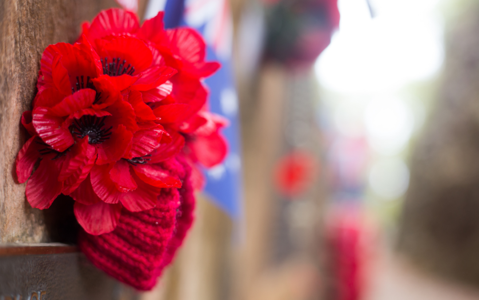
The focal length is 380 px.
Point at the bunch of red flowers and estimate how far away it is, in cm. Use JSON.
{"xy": [118, 118], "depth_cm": 25.9}
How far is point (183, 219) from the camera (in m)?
0.320
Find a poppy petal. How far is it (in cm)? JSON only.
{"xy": [126, 52], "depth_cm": 26.8}
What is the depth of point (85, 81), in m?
0.259
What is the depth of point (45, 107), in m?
0.242
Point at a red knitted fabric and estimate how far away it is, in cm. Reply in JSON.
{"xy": [145, 235], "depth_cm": 28.3}
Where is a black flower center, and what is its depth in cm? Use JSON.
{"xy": [91, 129], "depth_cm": 26.3}
